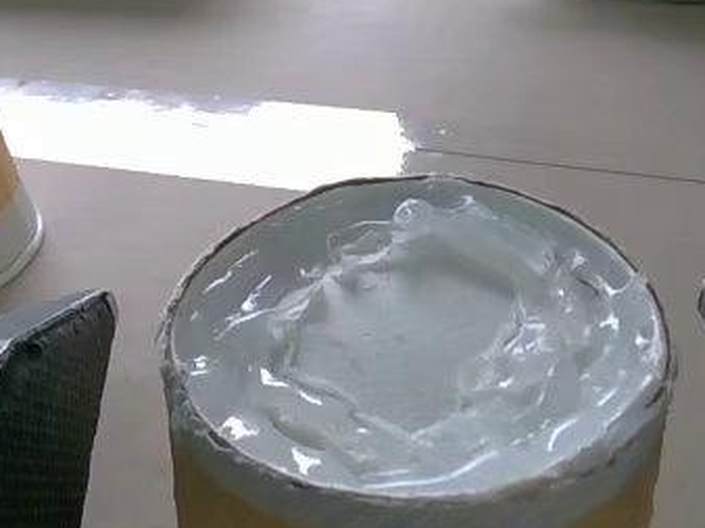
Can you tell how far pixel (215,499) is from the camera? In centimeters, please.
About 7.5 cm

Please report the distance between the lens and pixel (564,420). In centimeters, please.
About 7.6 cm

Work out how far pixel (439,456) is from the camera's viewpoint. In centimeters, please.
About 7.4 cm

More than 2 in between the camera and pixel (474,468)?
Yes

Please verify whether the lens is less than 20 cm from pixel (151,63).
No

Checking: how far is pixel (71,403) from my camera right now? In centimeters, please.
About 8.9 cm

